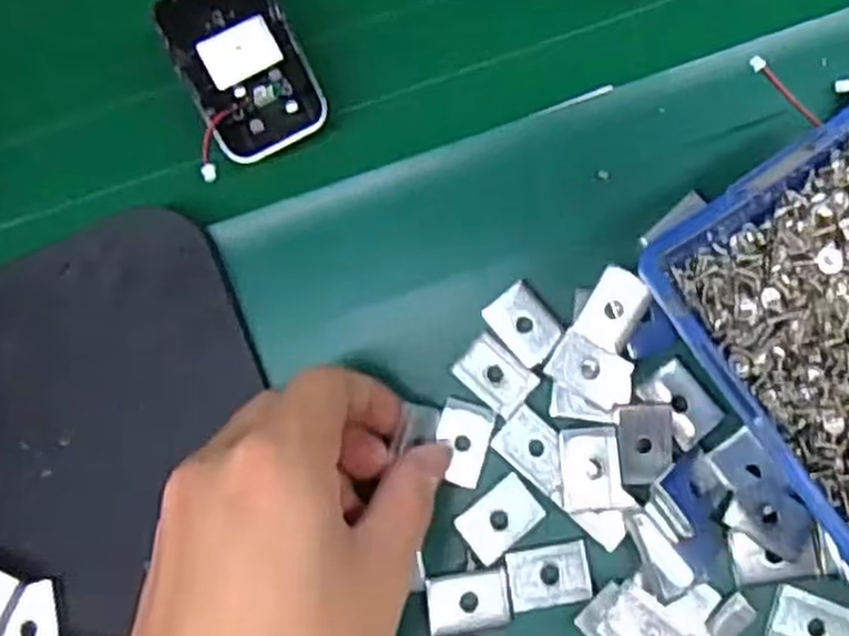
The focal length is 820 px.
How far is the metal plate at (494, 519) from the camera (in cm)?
28.7
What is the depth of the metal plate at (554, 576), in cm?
28.3
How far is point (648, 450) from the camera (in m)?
0.289
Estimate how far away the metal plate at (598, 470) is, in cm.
29.0
